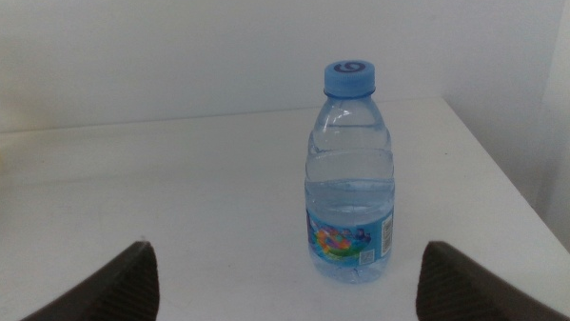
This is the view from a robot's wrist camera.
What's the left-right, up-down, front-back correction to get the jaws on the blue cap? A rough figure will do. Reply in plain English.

Expressed in the hand's own frame, the displacement to the blue cap is 41 mm right, 30 mm up and 153 mm forward.

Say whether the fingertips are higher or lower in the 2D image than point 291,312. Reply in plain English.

In the 2D image, the fingertips appear higher than point 291,312.

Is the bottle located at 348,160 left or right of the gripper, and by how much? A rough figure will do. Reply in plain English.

With respect to the gripper tips, the lateral displacement of the bottle located at 348,160 is 47 mm right.

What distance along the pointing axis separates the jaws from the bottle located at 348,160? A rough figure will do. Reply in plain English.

Moving straight along its axis, the tool tip reaches the level of the bottle located at 348,160 after 161 mm.

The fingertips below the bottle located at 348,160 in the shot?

Yes.

